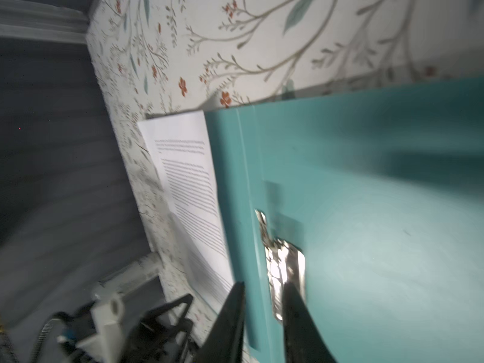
Q: Is it false that the page is closer to the camera than the metal clip?
Options: no | yes
A: yes
Q: If the photo is rotated 180 degrees, on which side of the metal clip does the page appear, right or left?
Options: left | right
A: right
Q: If a person described the metal clip as being to the left of the page here, did they make an error?
Options: no | yes
A: yes
Q: Suppose a leash fixed at the camera lets a toy go as far as the metal clip at most. Could the toy get to the page?
Options: no | yes
A: no
Q: If the photo is rotated 90 degrees clockwise, which ends up farther right: the page or the metal clip?
Options: the page | the metal clip
A: the page
